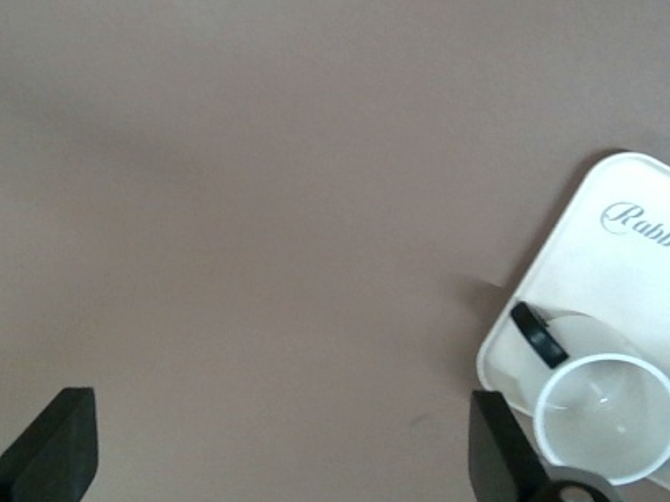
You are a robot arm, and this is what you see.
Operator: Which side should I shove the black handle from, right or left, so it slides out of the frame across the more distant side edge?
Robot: right
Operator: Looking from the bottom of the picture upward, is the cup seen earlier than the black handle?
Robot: yes
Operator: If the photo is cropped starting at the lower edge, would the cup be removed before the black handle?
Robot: yes
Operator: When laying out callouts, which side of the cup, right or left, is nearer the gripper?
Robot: left
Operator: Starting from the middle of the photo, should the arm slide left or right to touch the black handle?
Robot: right
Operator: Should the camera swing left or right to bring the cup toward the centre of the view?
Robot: right
